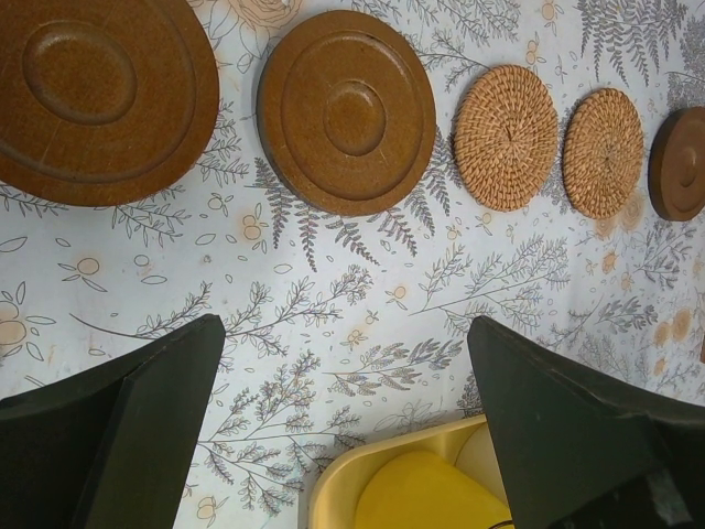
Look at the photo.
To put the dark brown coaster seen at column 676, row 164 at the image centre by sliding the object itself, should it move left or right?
left
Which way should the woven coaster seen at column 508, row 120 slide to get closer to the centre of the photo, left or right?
left
